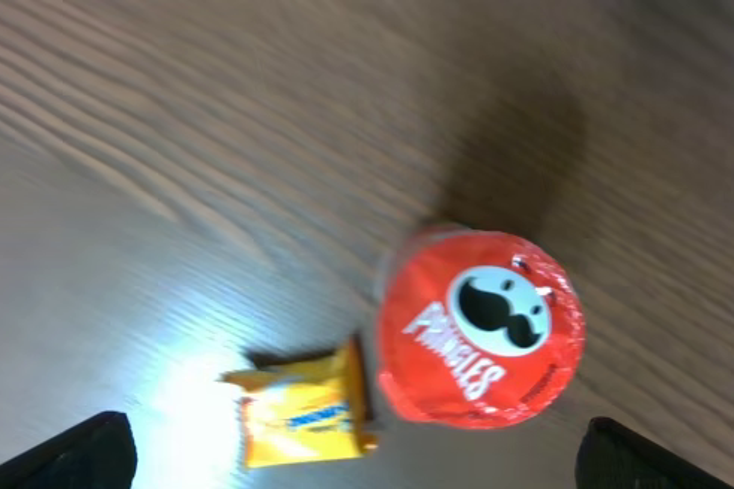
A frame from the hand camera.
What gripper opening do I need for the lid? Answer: About 69 millimeters.
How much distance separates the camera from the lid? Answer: 168 millimeters or so.
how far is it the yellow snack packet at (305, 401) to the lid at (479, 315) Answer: My estimate is 116 millimeters.
